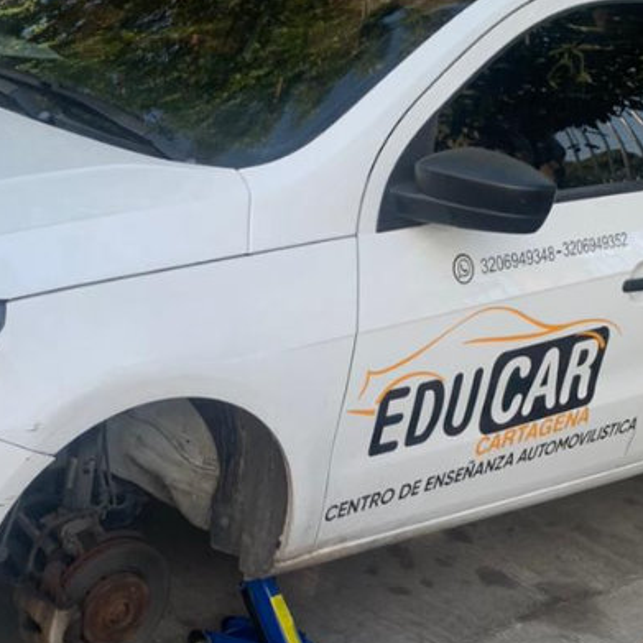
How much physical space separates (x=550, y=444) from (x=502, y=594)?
2.35 feet

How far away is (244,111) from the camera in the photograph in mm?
3255

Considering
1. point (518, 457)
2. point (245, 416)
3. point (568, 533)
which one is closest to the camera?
point (245, 416)

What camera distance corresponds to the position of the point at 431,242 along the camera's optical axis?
3.25 metres

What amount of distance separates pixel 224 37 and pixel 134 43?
0.24 meters

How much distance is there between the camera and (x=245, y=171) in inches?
119

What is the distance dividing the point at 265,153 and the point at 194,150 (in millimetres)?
161

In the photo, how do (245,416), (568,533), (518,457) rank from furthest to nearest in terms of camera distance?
(568,533)
(518,457)
(245,416)

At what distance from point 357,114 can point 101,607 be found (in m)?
1.24

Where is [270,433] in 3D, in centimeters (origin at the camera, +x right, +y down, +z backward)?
(-11, 24, -308)

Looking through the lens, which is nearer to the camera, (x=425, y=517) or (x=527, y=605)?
(x=425, y=517)

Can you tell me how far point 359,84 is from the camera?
128 inches

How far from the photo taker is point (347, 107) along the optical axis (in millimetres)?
3185

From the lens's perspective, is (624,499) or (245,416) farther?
(624,499)

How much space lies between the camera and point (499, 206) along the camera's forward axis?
10.1 ft

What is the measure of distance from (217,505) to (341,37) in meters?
1.17

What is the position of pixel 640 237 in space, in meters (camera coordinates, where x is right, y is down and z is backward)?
(0.83, -0.22, -3.76)

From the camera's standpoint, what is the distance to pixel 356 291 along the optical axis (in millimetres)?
3105

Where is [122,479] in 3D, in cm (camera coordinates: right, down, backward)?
(-48, 38, -337)

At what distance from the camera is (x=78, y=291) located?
2.69 meters

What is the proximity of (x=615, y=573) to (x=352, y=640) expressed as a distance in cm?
110

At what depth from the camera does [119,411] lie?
9.09ft
